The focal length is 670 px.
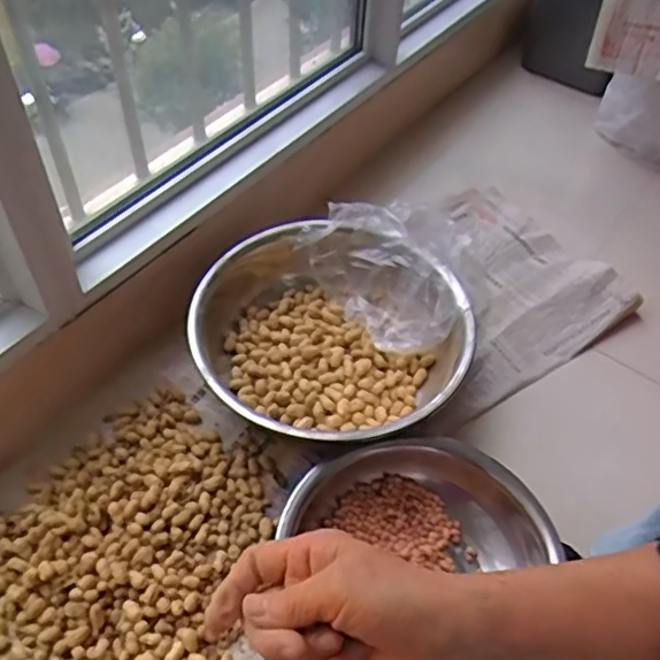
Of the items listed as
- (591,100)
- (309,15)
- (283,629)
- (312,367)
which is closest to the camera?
(283,629)

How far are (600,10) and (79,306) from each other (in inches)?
44.32

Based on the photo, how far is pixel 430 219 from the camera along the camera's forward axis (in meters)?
1.097

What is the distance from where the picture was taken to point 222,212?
97.8cm

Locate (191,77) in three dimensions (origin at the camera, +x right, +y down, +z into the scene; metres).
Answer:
(-0.208, -0.380, 1.012)

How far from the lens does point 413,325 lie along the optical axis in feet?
3.223

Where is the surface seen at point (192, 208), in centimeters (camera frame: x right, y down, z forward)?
(-20.0, -17.6, 97.9)

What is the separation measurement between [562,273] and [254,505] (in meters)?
0.650

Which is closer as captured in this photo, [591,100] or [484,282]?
[484,282]

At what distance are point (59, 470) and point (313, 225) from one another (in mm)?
494

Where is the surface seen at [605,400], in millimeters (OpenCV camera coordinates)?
(406, 104, 991)

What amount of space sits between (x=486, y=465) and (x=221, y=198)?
0.520 metres

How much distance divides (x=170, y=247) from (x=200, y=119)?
0.228m

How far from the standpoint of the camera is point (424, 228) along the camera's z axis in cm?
105.5

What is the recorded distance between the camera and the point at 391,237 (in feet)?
3.306

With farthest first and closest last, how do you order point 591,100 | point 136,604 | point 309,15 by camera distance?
point 591,100 → point 309,15 → point 136,604

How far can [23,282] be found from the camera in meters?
0.778

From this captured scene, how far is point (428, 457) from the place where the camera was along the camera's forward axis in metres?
0.843

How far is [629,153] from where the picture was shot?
4.607 feet

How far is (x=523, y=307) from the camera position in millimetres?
1110

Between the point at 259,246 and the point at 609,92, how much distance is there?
825mm

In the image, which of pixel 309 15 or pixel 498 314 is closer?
pixel 498 314
